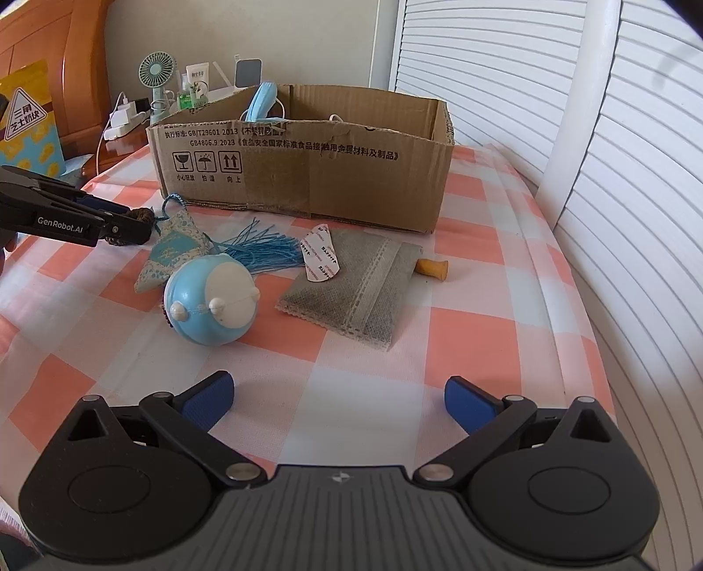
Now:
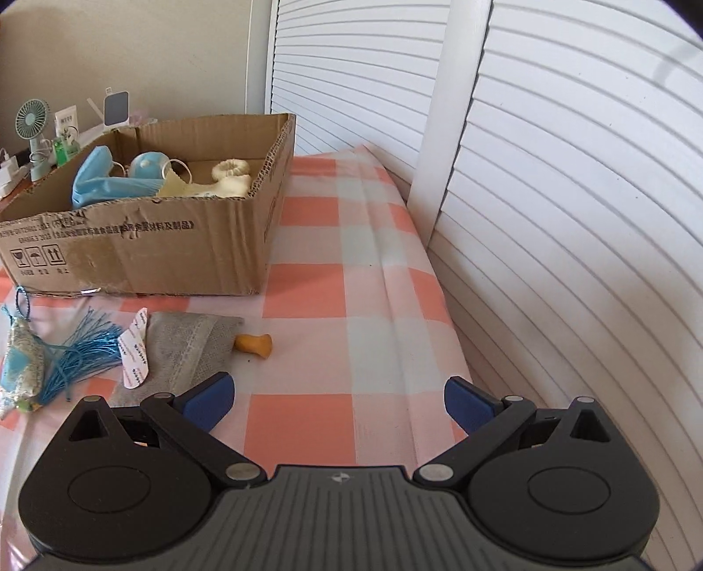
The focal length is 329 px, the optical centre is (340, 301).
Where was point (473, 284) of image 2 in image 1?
[586, 276]
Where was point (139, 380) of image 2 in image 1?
[327, 275]
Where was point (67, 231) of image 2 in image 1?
[258, 140]
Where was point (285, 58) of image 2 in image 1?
[412, 54]
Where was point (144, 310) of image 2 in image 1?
[323, 225]
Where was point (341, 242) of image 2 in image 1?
[490, 212]
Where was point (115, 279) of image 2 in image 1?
[294, 196]
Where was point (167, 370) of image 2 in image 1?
[358, 271]
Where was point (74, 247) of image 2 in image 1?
[260, 157]
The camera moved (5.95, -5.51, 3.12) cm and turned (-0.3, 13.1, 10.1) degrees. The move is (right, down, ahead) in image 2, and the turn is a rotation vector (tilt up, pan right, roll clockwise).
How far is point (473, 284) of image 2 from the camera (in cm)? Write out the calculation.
Same point in image 1: (586, 276)
Lens distortion: too large to triangulate
Estimated depth ≈ 31.5 cm
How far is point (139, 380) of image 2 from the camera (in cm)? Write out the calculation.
Same point in image 1: (327, 275)
Lens distortion: too large to triangulate
Estimated depth ≈ 15.5 cm
